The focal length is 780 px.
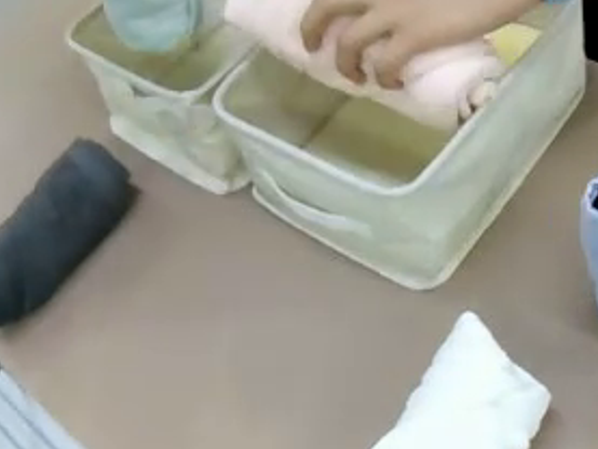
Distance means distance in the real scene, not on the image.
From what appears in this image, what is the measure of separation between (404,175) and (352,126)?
8.7cm

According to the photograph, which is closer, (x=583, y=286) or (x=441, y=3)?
(x=441, y=3)

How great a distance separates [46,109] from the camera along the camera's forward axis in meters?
0.955

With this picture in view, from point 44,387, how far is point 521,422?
44.8 centimetres

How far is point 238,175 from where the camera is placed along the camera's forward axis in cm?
77.9

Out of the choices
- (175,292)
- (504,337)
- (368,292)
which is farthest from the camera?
(175,292)

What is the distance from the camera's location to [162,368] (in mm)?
691

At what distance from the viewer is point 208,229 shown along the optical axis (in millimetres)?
764

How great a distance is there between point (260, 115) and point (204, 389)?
0.251 meters

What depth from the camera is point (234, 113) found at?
27.23 inches

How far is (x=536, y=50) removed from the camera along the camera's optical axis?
59.8 centimetres

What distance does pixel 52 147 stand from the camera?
906mm

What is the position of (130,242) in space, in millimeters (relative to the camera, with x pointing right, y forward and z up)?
(-171, 784, -17)

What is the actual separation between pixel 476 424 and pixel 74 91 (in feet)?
2.203

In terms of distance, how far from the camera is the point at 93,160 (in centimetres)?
76.4

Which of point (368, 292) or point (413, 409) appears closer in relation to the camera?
point (413, 409)

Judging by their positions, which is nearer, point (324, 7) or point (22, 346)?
point (324, 7)

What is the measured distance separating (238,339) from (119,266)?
0.165m

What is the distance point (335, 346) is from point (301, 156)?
0.166m

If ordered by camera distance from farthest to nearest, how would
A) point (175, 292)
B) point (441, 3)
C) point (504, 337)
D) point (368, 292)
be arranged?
point (175, 292) > point (368, 292) > point (504, 337) > point (441, 3)

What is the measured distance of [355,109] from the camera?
0.798 metres

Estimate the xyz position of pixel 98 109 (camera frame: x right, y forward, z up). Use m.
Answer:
(-0.243, 0.920, 0.138)

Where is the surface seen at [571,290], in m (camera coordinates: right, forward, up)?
(0.223, 0.620, -0.054)
